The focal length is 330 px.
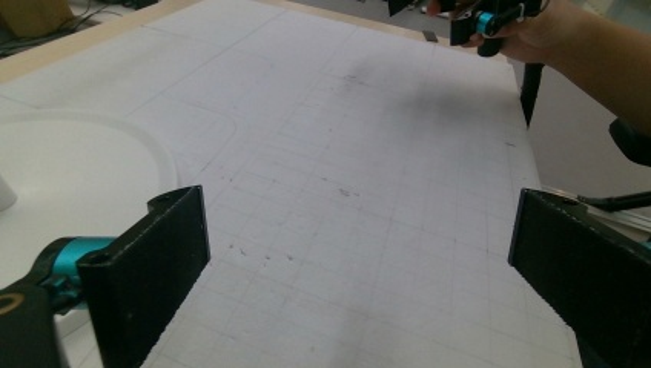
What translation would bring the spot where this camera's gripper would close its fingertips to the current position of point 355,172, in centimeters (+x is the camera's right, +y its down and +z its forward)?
(1.5, -1.7, 16.8)

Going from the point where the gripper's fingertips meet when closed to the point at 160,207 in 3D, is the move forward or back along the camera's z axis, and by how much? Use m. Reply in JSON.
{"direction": "back", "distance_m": 0.034}

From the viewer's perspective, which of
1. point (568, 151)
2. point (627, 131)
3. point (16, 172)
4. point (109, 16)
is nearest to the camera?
point (16, 172)

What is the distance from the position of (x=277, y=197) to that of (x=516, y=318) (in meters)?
0.177

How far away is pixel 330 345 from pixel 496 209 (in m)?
0.178

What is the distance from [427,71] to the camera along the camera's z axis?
453 millimetres

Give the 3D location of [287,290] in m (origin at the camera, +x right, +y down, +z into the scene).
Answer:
(-0.022, 0.063, 0.197)

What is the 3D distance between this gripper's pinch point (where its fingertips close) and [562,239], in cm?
5.9

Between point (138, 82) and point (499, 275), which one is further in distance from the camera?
point (138, 82)

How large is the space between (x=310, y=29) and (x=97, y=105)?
12.66 inches

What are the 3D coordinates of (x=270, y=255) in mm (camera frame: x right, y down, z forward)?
(-35, 46, 214)

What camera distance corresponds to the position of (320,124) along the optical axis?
0.327 meters

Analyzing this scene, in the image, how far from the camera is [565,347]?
0.634ft

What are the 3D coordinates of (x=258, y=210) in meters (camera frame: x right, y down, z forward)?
(-0.048, 0.019, 0.239)

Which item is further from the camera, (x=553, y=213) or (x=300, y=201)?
(x=300, y=201)

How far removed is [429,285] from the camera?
0.694 feet

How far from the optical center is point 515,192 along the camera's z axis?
0.948 ft

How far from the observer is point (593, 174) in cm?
136.1

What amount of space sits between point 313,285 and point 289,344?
0.121ft

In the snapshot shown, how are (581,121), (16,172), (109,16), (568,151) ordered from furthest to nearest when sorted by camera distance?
(109,16), (581,121), (568,151), (16,172)

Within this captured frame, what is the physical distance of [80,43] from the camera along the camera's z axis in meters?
0.390

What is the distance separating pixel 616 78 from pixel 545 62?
0.072m

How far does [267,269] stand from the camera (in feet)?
0.676

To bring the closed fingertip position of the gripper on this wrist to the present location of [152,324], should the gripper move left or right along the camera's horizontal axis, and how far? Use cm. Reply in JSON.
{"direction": "left", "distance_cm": 4.6}

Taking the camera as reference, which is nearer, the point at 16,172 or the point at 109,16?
the point at 16,172

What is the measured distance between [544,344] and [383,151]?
186 millimetres

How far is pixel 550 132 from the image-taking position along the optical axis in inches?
61.06
